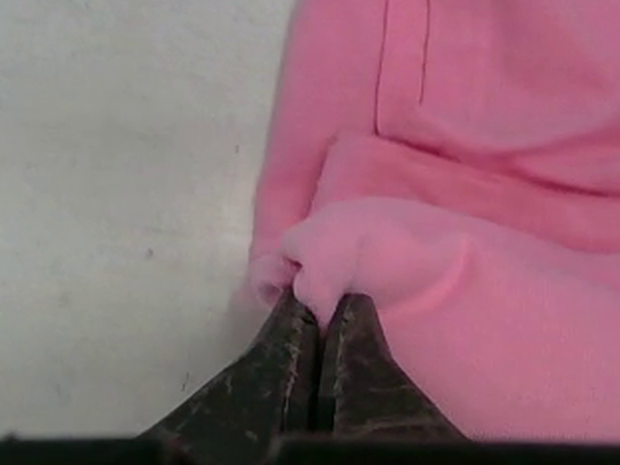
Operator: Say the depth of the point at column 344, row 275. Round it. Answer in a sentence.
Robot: It's roughly 14cm from the lens.
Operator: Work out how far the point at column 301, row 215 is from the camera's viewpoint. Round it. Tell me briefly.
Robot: Looks like 26cm.
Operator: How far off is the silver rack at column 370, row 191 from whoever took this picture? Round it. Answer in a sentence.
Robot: I can't find the silver rack in this picture.
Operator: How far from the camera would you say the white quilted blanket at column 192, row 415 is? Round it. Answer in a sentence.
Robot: I can't answer that: there isn't a white quilted blanket in the photo.
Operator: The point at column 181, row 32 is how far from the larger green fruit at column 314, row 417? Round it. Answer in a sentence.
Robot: I don't see the larger green fruit anywhere in the frame.
